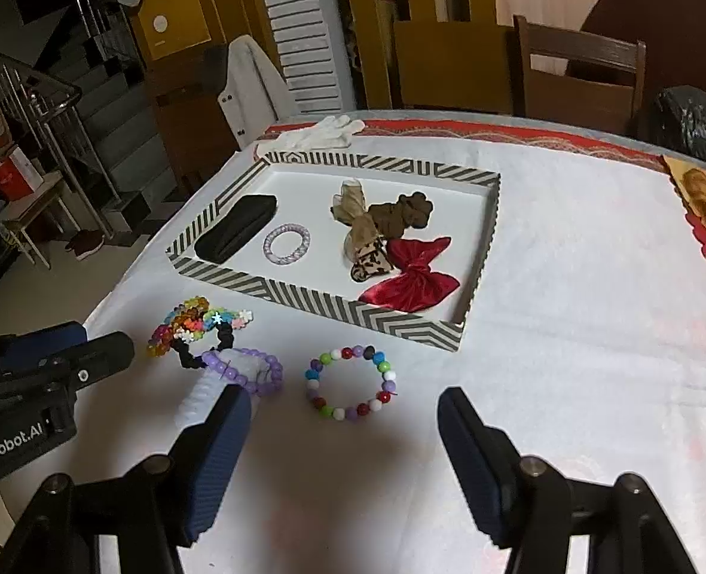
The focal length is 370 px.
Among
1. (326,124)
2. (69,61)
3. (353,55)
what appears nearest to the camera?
(326,124)

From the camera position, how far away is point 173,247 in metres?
0.39

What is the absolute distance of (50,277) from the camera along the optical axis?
6.181 feet

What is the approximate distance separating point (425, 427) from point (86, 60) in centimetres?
412.4

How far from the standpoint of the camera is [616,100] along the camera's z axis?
27.74 inches

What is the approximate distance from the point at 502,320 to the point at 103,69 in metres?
3.88

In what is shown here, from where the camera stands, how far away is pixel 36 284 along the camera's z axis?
1868mm

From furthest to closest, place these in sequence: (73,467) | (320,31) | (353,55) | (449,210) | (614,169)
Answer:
(353,55) > (320,31) > (614,169) > (449,210) > (73,467)

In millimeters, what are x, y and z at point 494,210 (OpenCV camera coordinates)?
(145, -78, 350)

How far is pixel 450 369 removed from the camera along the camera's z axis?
0.28m

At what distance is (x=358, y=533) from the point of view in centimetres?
20.1

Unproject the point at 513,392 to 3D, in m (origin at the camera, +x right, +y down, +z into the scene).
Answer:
(0.123, 0.079, 0.253)

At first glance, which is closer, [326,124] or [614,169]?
[614,169]

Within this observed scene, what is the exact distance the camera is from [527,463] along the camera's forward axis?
0.07 meters

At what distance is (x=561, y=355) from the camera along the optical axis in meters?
0.27

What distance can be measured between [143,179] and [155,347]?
7.715ft

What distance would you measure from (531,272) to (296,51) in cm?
108.0

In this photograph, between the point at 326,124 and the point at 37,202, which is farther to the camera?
the point at 37,202

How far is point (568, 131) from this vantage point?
1.740 ft

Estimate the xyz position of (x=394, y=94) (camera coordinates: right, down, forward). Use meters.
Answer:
(0.139, -0.625, 1.069)

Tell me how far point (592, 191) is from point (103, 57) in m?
4.02

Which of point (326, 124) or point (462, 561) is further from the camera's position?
point (326, 124)

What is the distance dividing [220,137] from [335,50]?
0.48m
